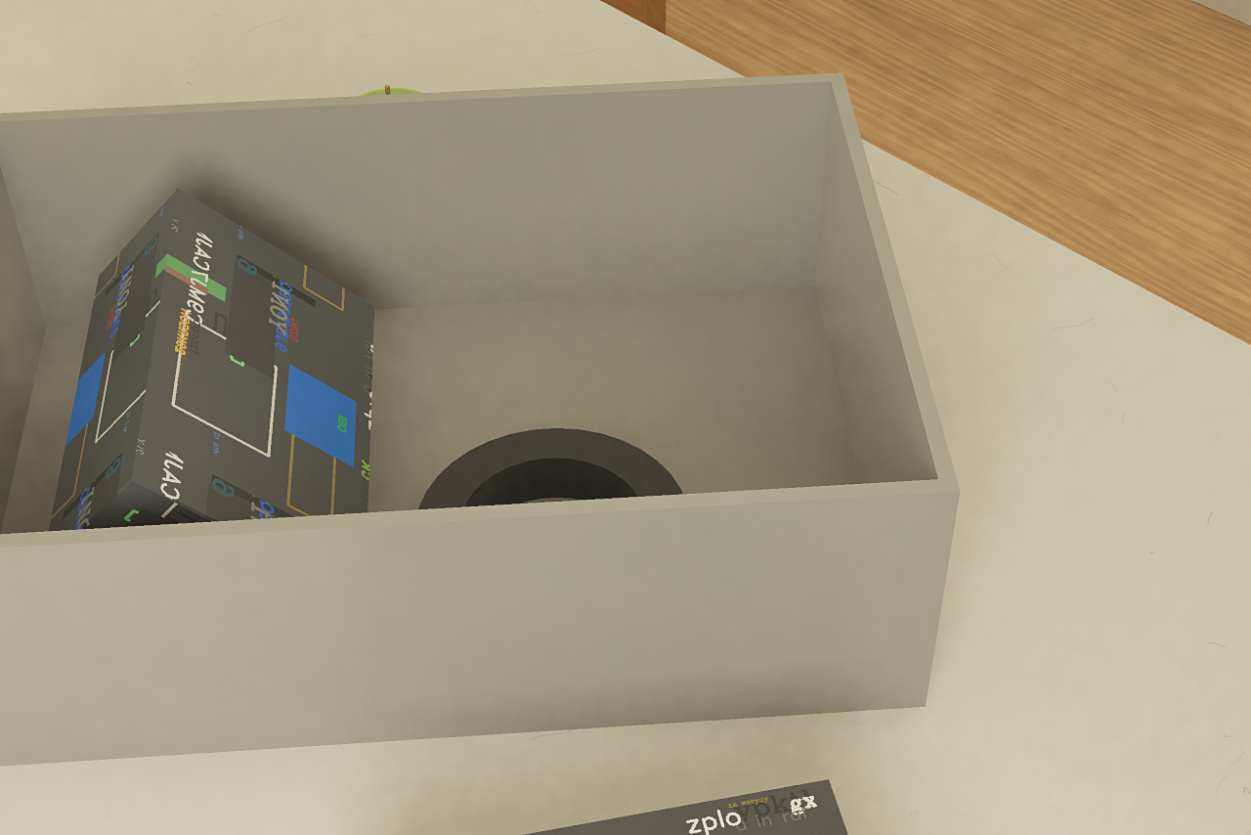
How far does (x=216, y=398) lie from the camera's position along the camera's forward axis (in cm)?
73.3

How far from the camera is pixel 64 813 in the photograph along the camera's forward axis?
71.2 cm

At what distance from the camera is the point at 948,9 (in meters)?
2.648

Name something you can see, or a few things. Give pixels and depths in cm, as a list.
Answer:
- box (216, 384): 73.8 cm

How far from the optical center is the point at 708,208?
34.98 inches

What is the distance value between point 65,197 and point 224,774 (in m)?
0.287

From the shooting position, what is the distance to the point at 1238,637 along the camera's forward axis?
2.521 feet

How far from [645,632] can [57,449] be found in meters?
0.305

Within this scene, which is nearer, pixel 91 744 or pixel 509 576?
pixel 509 576

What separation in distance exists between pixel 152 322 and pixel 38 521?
131 millimetres

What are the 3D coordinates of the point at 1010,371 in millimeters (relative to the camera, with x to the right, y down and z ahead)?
(178, -21, 885)

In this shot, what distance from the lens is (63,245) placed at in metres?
0.876

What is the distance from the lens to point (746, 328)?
2.965 ft

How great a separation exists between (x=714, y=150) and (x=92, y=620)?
13.96 inches

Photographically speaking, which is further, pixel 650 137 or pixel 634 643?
pixel 650 137

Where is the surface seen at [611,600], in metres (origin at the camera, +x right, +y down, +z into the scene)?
(-0.005, 0.066, 0.688)

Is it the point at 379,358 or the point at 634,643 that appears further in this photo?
the point at 379,358

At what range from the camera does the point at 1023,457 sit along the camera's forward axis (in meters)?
0.844
